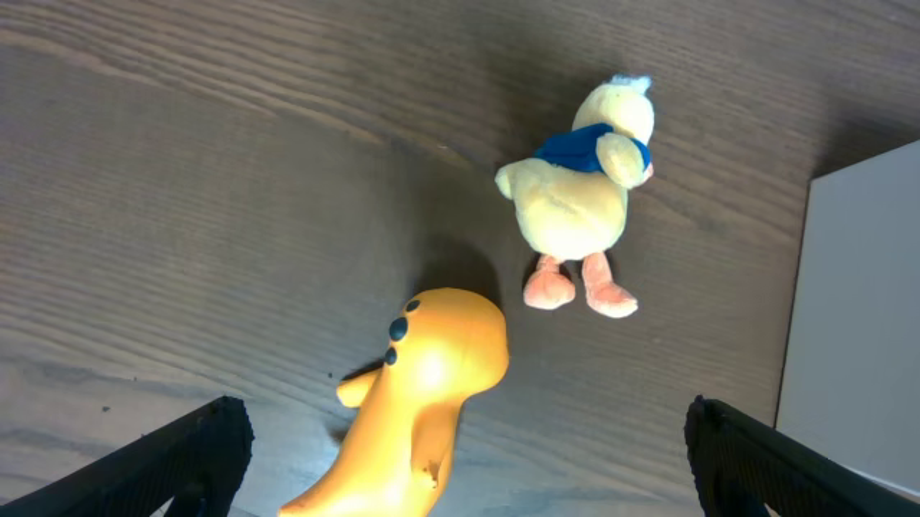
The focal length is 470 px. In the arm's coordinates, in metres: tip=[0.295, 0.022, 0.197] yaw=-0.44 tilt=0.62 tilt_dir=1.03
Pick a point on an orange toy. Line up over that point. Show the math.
Orange toy: at (446, 358)
Where the gripper would land: (440, 369)
Offset right in the picture ≈ 0.003 m
Offset up in the picture ≈ 0.006 m
Picture right, in the arm's axes = (cos(yaw), sin(yaw)) = (cos(-0.44), sin(-0.44)) = (0.905, -0.426)
Picture up, in the arm's axes = (-sin(yaw), cos(yaw)) = (0.426, 0.905)
Move = offset right · picture right + offset up · picture up = 0.003 · (0.905, -0.426) + 0.006 · (0.426, 0.905) = (0.005, 0.004) m
Goal = tip + move = (0.295, 0.022) + (0.005, 0.004) = (0.300, 0.026) m
Distance to move = √(0.005² + 0.004²) = 0.006 m
Lined up to begin with (within 0.02 m)? 0.006 < 0.02, so yes
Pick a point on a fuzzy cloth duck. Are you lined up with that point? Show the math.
Fuzzy cloth duck: at (567, 185)
Where the gripper would land: (440, 369)
Offset right in the picture ≈ 0.066 m
Offset up in the picture ≈ 0.099 m
Picture right, in the arm's axes = (cos(yaw), sin(yaw)) = (cos(-0.44), sin(-0.44)) = (0.905, -0.426)
Picture up, in the arm's axes = (-sin(yaw), cos(yaw)) = (0.426, 0.905)
Move = offset right · picture right + offset up · picture up = 0.066 · (0.905, -0.426) + 0.099 · (0.426, 0.905) = (0.102, 0.061) m
Goal = tip + move = (0.295, 0.022) + (0.102, 0.061) = (0.397, 0.083) m
Distance to move = √(0.102² + 0.061²) = 0.119 m
Lined up (within 0.02 m)? 0.119 ≥ 0.02, so no
